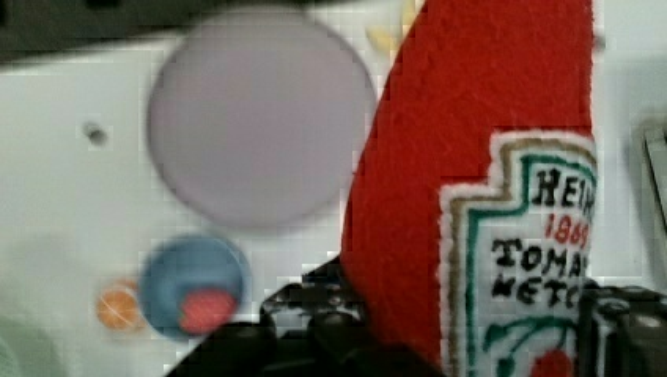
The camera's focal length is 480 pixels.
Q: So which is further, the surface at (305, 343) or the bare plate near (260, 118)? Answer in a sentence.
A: Checking the surface at (305, 343) against the bare plate near (260, 118), the farther from the camera turns out to be the bare plate near (260, 118).
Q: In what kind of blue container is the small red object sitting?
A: Bowl
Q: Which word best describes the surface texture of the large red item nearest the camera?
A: Fuzzy
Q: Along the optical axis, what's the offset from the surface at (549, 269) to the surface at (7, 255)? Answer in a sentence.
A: The depth of the surface at (7, 255) exceeds that of the surface at (549, 269) by 0.404 metres.
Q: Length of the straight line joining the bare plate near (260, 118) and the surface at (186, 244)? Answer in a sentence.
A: Going straight from the bare plate near (260, 118) to the surface at (186, 244) covers 0.159 metres.
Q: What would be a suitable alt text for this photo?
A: A gripper holds a soft Heinz tomato ketchup bottle above a white surface with dishes on it.
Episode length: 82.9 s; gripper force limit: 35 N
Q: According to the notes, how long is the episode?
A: 82.9 s
